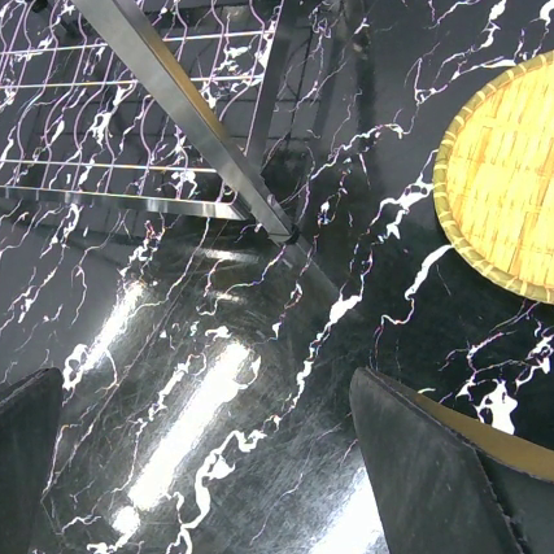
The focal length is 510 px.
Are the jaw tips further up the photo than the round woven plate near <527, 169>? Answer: no
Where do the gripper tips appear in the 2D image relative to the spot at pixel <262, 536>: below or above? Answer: above
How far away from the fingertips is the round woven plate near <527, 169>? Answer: 0.312 m
